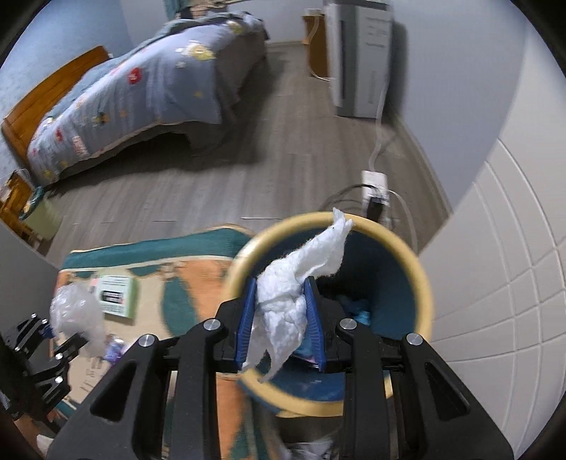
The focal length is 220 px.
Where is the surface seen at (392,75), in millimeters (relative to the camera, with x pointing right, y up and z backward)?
(524, 729, -724)

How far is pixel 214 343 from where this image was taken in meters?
0.069

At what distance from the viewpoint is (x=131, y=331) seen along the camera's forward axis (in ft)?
0.870

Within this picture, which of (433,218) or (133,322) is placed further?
(433,218)

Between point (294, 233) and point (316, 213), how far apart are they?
0.041 meters

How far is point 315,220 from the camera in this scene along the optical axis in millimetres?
296

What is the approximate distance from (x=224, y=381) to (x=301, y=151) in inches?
30.20

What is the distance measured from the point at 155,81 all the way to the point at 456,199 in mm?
1067

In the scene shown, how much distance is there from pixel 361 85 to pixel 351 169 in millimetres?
444

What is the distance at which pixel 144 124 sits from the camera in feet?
2.295

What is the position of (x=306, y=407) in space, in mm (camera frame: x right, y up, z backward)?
(27, -184, -172)

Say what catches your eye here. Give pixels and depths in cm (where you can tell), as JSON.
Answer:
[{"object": "mat", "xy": [198, 276], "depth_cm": 29.2}, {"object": "plastic bag", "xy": [76, 315]}, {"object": "waste bin", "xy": [424, 294], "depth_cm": 21.7}, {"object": "paper packet", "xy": [116, 294], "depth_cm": 28.0}]

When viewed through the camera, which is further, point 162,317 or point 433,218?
point 433,218

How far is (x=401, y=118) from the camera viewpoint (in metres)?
0.752

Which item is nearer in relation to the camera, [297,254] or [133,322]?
[297,254]

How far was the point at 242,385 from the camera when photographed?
196 millimetres

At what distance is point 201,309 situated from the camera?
0.269 metres

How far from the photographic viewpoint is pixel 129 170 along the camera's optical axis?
3.005 feet
